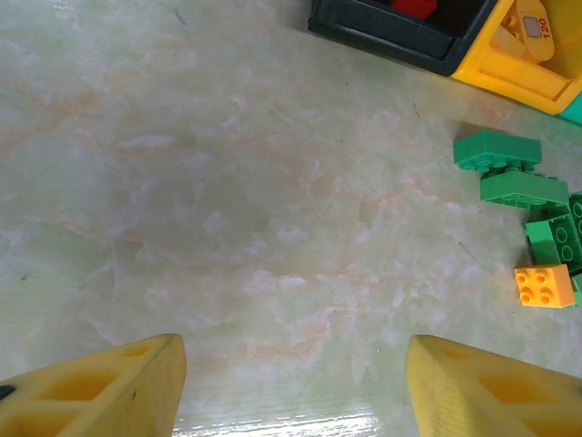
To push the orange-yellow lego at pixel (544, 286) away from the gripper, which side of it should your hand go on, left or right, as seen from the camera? Left.
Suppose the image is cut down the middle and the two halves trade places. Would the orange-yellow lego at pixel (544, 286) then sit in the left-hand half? Yes.
